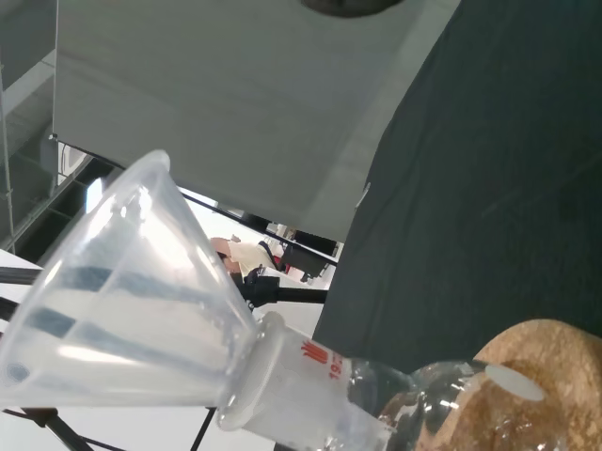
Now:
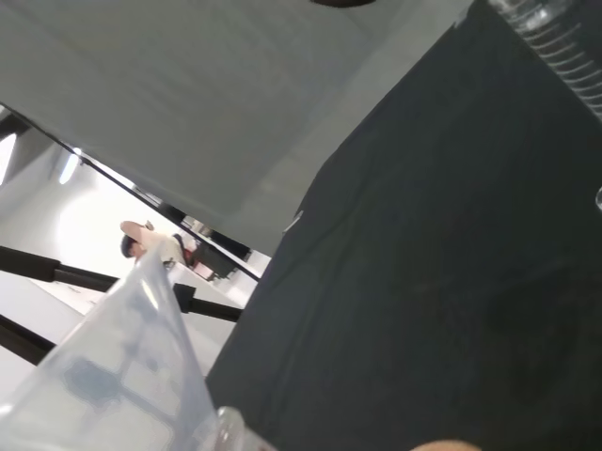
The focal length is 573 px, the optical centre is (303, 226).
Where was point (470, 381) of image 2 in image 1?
[550, 281]
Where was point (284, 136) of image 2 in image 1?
[345, 121]
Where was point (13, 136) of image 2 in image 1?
[98, 180]
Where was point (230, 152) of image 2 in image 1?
[296, 149]
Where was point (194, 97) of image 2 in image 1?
[250, 103]
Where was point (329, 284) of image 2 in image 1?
[402, 239]
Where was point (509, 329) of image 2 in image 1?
[583, 217]
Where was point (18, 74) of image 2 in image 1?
[88, 118]
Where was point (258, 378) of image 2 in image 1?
[349, 345]
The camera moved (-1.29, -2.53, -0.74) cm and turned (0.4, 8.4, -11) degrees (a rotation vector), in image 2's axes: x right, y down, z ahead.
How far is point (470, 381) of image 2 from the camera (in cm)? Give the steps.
In image 1: (550, 281)
Lens distortion: small
Without the rotation = (550, 281) rotated by (-0.4, -8.4, 11) degrees = (442, 318)
Disparity in y = 318 - 381 = -63 px
Pixels from centre = 318 - 226 = 92 px
Depth = (focal length * move down - pixels from centre * move ahead) / disparity = (573 * (-2.53) - 92 * (-0.74)) / (-63) = (-1449.69 - (-68.08)) / (-63) = -1381.61 / (-63) = 21.9 cm
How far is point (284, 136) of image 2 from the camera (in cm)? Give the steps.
In image 1: (345, 121)
Lens distortion: small
Without the rotation = (345, 121) rotated by (-0.4, -8.4, 11) degrees = (280, 127)
Disparity in y = 127 - 136 = -9 px, too small to triangulate
Depth by eye ~ 183.5 cm
